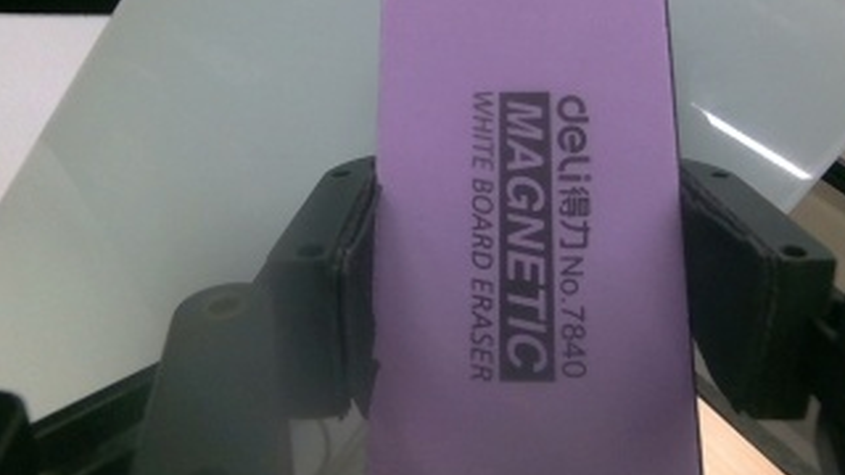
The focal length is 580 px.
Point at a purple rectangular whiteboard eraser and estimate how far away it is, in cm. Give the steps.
Location: (537, 378)
Endpoints: (378, 203), (677, 203)
Apparent size = 677 - 378 = 299 px
Real size: about 4.6 cm
Distance from the camera = focal length * real size / apparent size = 580 * 4.6 / 299 = 8.9 cm
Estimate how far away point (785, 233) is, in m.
0.073
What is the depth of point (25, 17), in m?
0.462
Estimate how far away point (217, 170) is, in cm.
18.0
